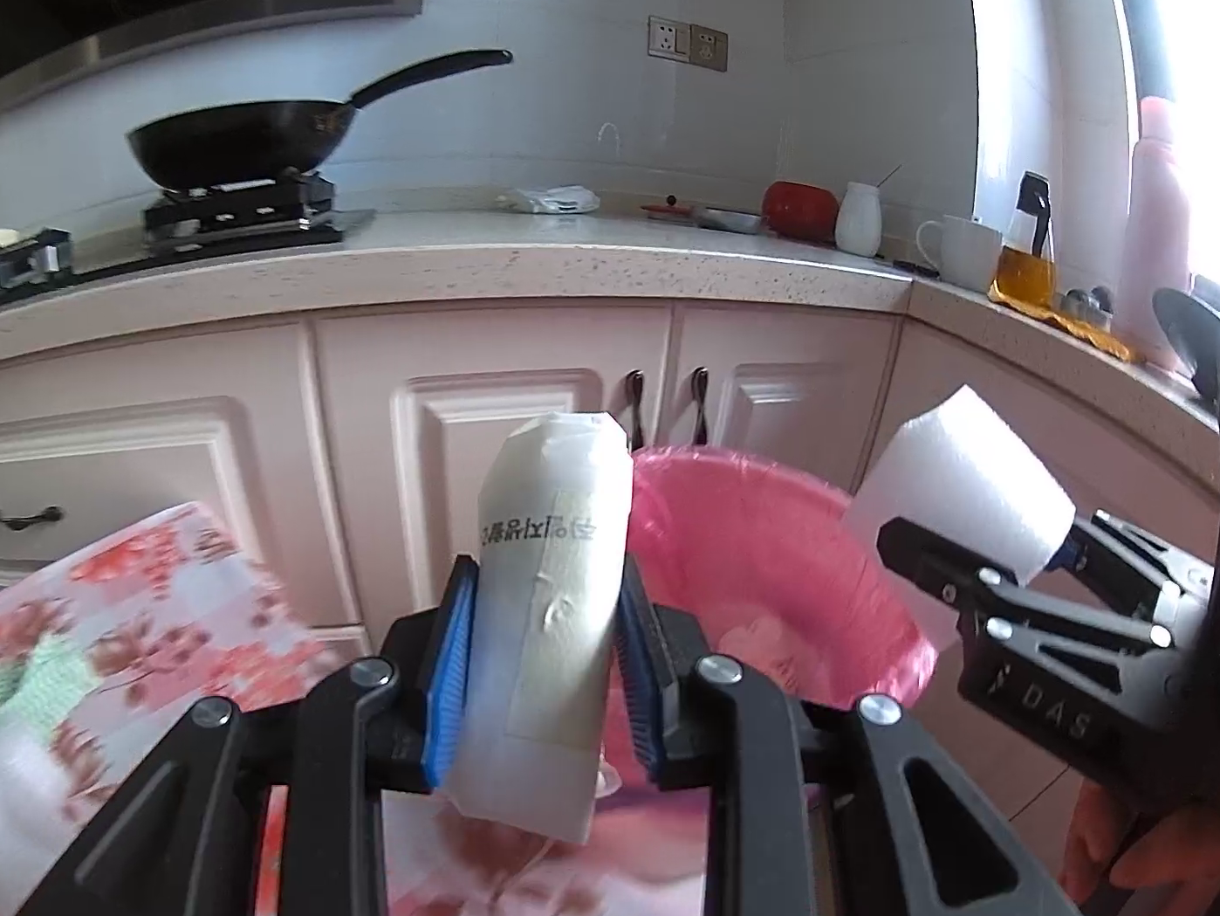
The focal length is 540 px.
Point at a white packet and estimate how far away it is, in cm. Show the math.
Position in the image: (555, 497)
Edge pixels: (474, 614), (610, 630)
Size in the image = √((610 - 474)² + (630 - 614)²) = 137 px
Real size ≈ 2.6 cm
Depth = focal length × real size / size in the image = 540 × 2.6 / 137 = 10.2 cm
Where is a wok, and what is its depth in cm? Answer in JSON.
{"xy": [244, 142], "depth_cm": 44.0}
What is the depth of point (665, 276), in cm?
38.6
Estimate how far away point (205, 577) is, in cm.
31.6
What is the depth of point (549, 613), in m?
0.096
